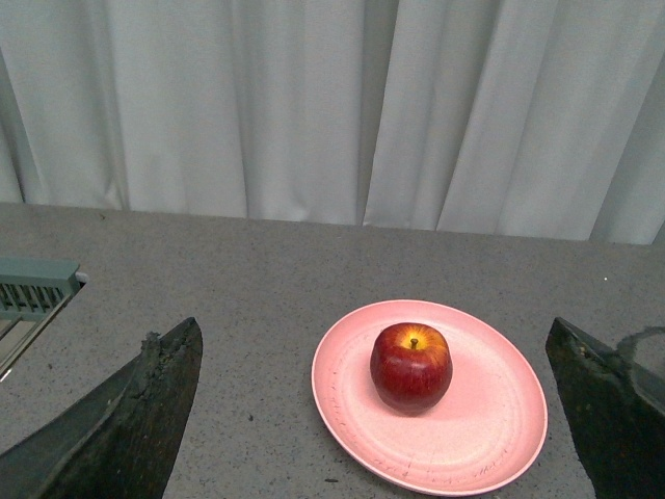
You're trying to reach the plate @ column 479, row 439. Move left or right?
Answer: right
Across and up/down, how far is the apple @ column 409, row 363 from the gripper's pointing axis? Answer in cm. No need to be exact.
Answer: right 6cm, down 19cm
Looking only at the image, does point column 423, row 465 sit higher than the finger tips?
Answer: no
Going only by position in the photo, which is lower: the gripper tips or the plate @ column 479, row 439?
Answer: the plate @ column 479, row 439
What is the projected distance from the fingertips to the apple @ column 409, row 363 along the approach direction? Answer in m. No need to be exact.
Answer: roughly 0.19m
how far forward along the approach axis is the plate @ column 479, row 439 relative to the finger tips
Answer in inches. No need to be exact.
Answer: roughly 6in
